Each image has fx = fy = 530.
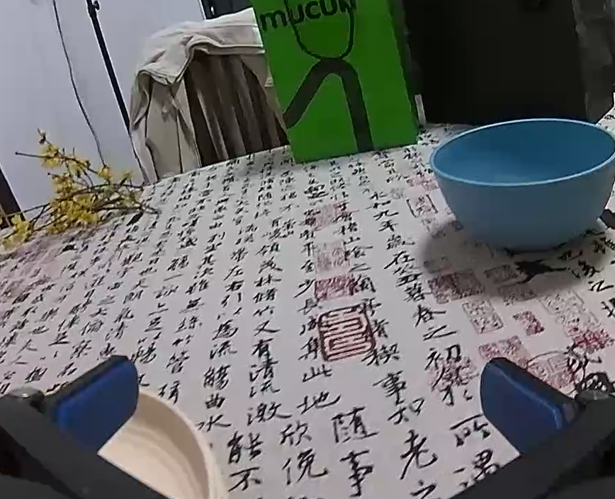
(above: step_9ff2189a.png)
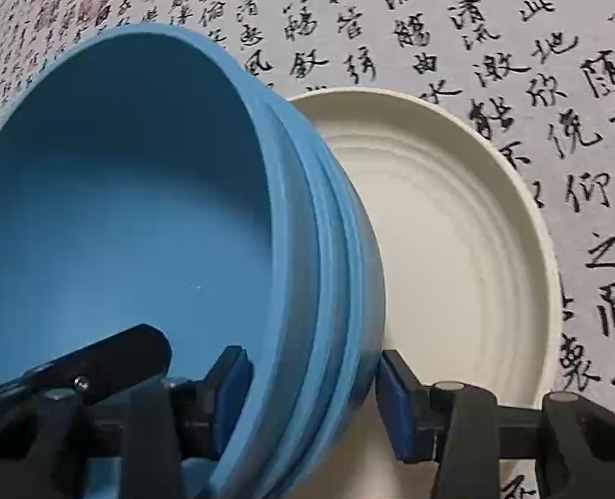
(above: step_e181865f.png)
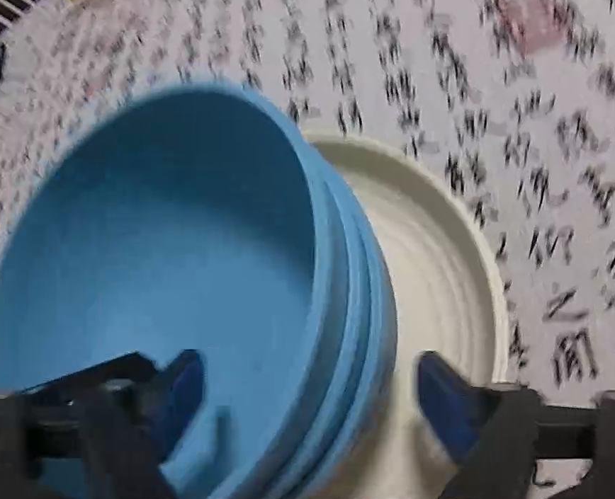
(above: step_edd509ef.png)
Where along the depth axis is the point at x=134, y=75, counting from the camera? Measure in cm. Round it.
Estimated at 47 cm.
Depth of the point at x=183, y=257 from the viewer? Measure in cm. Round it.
Close to 19 cm.
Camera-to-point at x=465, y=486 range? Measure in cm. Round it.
I'd say 6 cm.
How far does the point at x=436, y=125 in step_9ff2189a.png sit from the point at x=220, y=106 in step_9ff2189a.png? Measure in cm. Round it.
Estimated: 84 cm.
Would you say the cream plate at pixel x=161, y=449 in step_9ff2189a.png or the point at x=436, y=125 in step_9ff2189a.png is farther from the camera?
The point at x=436, y=125 in step_9ff2189a.png is the farther one.
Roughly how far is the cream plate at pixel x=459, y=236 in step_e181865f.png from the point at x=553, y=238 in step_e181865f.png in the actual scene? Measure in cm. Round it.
It's about 4 cm.
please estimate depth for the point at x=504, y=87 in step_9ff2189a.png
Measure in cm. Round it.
64 cm from the camera.
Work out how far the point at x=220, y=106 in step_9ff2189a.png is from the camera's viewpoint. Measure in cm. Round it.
I'd estimate 143 cm.
